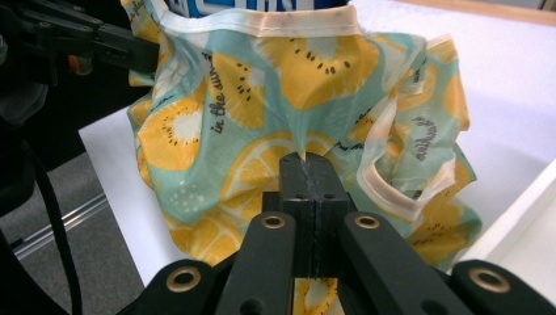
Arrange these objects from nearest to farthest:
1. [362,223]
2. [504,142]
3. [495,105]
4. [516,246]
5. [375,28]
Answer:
[362,223] < [516,246] < [504,142] < [495,105] < [375,28]

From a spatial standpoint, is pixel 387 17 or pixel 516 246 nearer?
pixel 516 246

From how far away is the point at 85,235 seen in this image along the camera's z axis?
1.08 meters

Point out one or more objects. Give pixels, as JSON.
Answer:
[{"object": "cloth", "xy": [295, 85]}]

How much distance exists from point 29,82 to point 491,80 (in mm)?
403

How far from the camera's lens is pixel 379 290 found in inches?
2.05

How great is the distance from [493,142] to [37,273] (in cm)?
136.3

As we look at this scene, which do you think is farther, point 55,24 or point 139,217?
point 139,217

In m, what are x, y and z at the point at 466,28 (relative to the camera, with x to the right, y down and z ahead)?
(0.243, -0.166, 0.363)

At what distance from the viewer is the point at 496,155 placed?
218 millimetres

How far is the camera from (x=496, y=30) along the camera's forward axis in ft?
1.14

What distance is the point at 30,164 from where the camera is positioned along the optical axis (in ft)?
0.85

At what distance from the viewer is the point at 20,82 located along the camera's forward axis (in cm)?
20.8

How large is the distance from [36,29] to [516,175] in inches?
13.21

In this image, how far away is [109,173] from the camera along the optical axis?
0.918ft

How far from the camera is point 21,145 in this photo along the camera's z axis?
0.26 meters

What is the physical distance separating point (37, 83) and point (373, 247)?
0.859 ft

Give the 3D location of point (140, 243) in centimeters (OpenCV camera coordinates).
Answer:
(-10.6, 6.7, 22.0)
